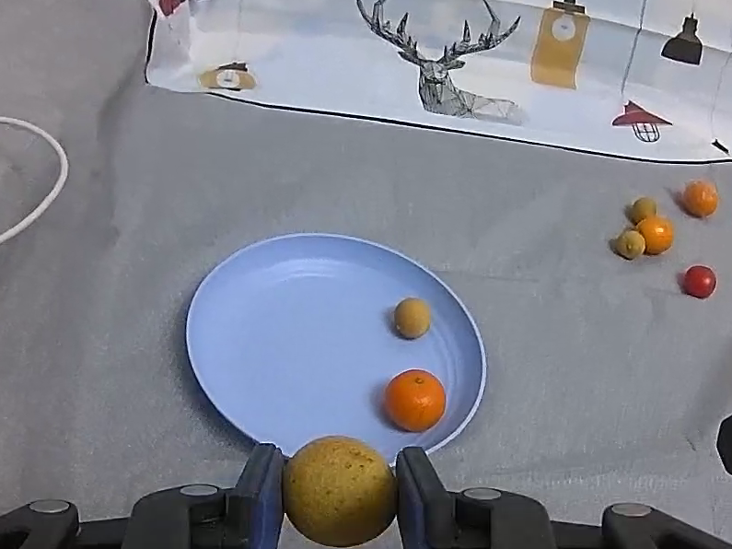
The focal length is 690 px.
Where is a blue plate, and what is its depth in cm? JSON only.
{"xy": [272, 344], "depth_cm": 44.4}
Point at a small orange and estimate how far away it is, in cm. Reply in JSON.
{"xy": [414, 400], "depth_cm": 40.8}
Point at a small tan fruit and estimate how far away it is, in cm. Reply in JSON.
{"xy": [412, 317], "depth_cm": 46.3}
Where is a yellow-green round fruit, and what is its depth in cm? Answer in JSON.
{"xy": [338, 492], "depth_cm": 12.6}
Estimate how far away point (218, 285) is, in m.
0.452
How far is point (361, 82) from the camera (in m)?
0.708
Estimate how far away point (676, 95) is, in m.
0.771
